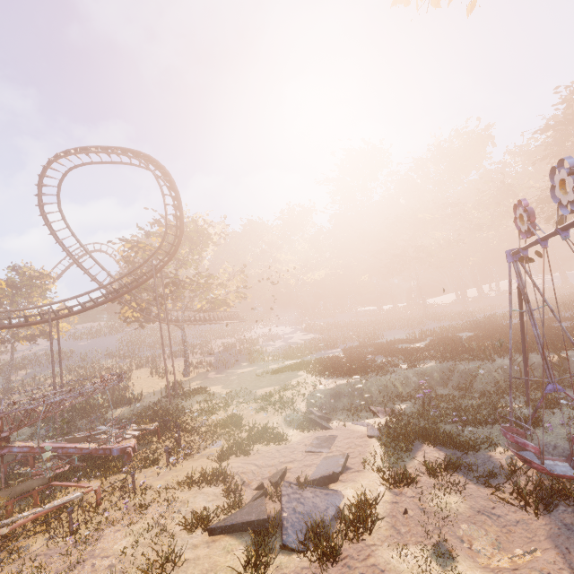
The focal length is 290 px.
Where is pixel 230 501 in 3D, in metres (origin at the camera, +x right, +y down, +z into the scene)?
(-1.77, 6.78, 9.05)

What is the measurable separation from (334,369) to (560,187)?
18408 mm

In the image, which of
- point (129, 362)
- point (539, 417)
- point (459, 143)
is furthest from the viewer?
point (459, 143)

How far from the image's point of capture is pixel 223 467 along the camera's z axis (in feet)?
35.8

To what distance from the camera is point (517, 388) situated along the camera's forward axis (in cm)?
1371

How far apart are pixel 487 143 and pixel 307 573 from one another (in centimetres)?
7043

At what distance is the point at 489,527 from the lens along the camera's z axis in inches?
262

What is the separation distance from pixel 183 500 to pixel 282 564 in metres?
4.28

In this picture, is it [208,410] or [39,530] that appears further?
[208,410]

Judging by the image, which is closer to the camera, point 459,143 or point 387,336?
point 387,336

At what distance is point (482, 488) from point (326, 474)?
4284 millimetres

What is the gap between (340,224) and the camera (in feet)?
211

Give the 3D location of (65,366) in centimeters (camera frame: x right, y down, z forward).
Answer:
(-3380, 1213, 4388)

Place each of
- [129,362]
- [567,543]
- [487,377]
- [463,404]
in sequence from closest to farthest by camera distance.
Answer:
[567,543]
[463,404]
[487,377]
[129,362]

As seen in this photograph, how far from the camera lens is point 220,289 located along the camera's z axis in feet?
116

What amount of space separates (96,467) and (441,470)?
14634 mm

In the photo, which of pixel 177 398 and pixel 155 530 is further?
pixel 177 398

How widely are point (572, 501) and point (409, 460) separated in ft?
13.1

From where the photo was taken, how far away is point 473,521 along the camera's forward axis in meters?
6.79

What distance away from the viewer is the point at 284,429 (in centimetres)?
1470

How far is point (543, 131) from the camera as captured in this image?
117 feet

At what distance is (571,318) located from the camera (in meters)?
24.8

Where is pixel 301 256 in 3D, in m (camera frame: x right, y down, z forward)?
(3.23, -6.76, 62.69)
